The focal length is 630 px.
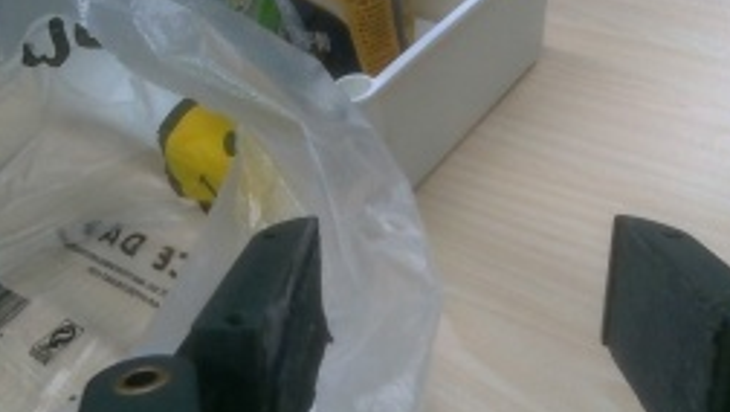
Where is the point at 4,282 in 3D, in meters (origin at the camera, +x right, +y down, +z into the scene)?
(-0.176, 0.038, 0.319)

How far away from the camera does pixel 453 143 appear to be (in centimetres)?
32.6

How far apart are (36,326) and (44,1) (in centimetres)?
16.3

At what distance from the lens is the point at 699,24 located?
0.37 metres

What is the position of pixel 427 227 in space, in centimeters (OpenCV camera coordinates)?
(3.0, 1.0, 29.9)

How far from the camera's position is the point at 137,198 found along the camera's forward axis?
0.34m

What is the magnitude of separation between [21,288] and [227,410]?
286mm

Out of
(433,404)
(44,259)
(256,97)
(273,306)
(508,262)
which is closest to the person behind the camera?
(273,306)

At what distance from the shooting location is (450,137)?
321 mm

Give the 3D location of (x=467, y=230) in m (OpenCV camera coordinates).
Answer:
(0.049, 0.012, 0.293)

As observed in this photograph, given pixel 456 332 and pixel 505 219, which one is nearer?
pixel 456 332

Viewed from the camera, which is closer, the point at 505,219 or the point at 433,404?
the point at 433,404

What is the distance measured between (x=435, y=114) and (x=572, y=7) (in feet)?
0.58

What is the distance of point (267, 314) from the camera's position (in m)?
0.07

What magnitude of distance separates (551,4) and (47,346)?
355 mm

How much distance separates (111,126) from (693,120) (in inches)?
11.62

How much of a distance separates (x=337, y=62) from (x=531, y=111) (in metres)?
0.12

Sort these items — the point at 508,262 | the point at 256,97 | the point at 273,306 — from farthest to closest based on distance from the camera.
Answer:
the point at 508,262 → the point at 256,97 → the point at 273,306

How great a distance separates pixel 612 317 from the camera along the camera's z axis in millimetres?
98

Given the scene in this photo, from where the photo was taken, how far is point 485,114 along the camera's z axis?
34.4 centimetres

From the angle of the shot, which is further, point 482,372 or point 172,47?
point 482,372

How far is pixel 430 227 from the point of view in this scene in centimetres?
29.9

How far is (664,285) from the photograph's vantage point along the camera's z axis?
0.08 metres
